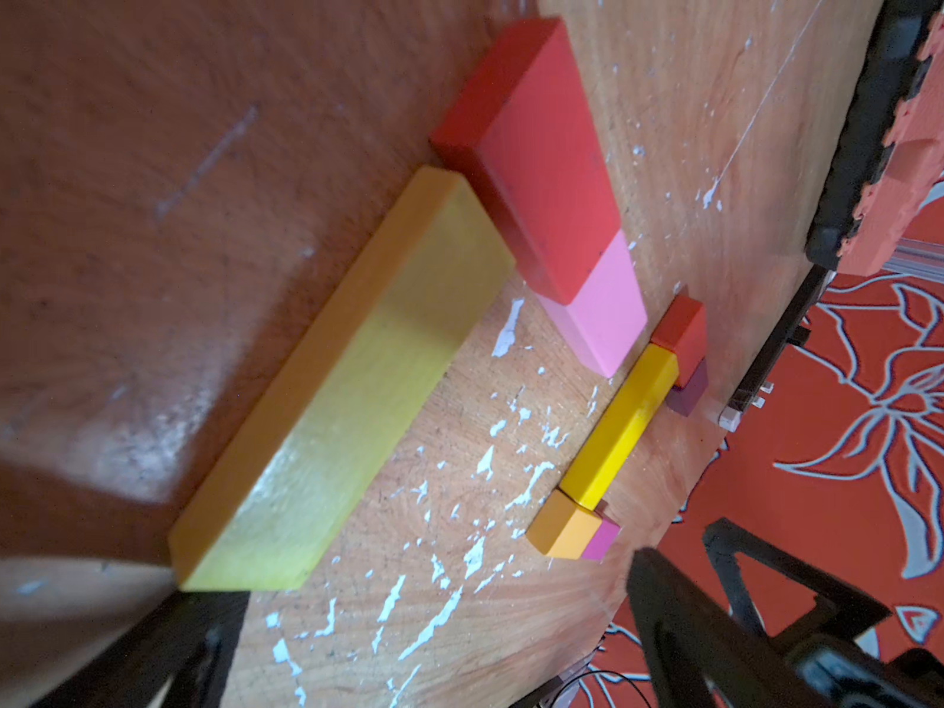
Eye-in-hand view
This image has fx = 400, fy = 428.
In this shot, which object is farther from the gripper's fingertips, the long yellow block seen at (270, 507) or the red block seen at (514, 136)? the red block
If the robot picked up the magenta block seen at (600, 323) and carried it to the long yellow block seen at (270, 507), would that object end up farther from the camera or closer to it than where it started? closer
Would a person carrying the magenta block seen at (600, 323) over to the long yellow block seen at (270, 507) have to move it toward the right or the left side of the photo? left
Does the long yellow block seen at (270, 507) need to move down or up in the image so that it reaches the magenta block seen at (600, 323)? up
